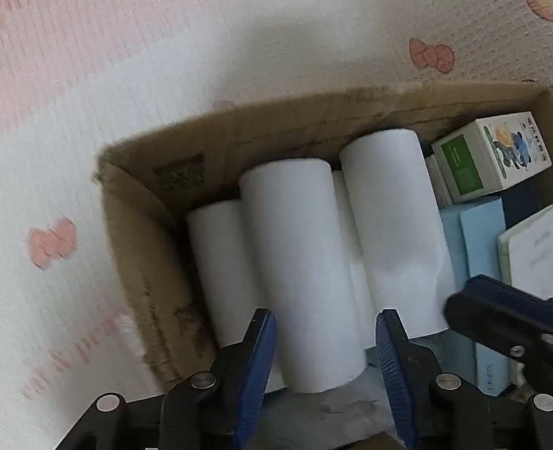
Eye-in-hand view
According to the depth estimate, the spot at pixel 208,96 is two hundred eighty-eight millimetres from the camera.
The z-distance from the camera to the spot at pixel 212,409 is seventy-two millimetres.
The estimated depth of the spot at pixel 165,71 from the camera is two hundred eighty-one millimetres.
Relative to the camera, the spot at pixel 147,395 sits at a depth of two hundred thirty-seven millimetres.
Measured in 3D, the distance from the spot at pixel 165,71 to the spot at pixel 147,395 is two hundred eighty-seven millimetres.
